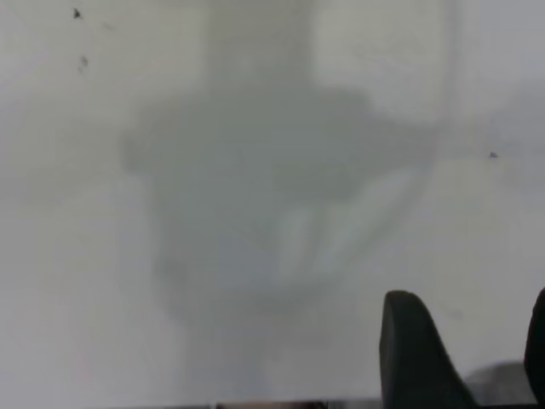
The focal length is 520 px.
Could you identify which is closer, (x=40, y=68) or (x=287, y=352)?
(x=40, y=68)

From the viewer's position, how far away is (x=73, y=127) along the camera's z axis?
0.261 m

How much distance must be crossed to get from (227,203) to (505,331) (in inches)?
7.32

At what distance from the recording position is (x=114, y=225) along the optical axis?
281 millimetres

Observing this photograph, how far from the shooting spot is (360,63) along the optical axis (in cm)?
25.6

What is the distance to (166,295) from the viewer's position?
0.298m

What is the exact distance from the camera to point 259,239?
0.289 metres

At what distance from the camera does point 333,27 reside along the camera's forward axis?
0.250m

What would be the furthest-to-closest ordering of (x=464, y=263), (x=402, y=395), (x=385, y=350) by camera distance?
(x=464, y=263)
(x=385, y=350)
(x=402, y=395)

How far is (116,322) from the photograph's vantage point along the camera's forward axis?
0.995 ft

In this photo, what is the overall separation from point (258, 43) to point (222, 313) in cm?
15.3

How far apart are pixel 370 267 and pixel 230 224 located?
8.4 cm

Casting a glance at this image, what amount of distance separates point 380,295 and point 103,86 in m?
0.188

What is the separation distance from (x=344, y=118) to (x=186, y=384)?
187 mm

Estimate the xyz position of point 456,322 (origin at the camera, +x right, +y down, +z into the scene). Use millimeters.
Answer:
(106, 67, 315)

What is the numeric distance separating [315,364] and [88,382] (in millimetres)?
138

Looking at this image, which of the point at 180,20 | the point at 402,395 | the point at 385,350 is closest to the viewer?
the point at 402,395

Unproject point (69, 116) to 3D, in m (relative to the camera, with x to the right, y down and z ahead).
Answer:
(-0.103, -0.047, 0.259)

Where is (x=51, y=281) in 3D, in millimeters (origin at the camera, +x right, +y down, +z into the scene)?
(-126, 39, 291)

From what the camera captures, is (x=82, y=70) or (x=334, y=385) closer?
(x=82, y=70)

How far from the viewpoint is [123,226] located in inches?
11.09

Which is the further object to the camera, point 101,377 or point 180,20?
point 101,377

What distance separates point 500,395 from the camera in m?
0.337
